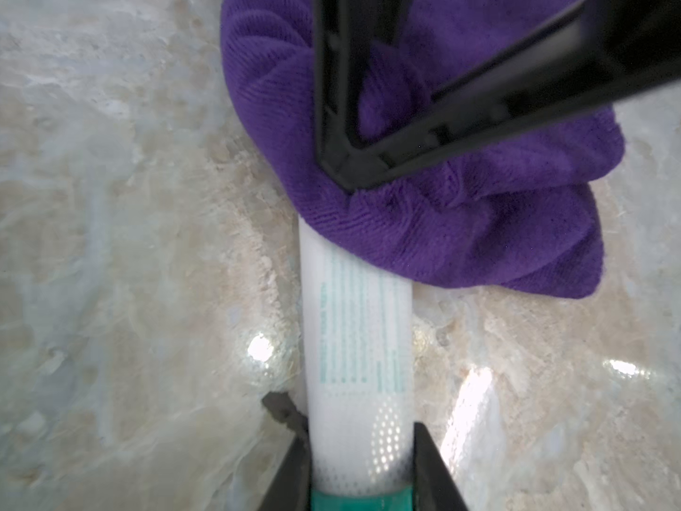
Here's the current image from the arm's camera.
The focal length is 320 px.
camera-to-point at (257, 357) distance - 10.7 centimetres
the point at (417, 429)/the point at (234, 123) closer to camera - the point at (417, 429)
depth of the toothpaste tube @ (356, 341) - 8.8 centimetres
the point at (257, 357) ↔ the toothpaste tube @ (356, 341) distance - 3.8 centimetres
the point at (234, 123) / the point at (619, 462) distance - 19.0 centimetres
the point at (619, 462) camera range - 11.1 centimetres
line length the point at (549, 509) to the point at (312, 165) - 13.3 centimetres
the point at (98, 492) camera depth - 9.5 centimetres
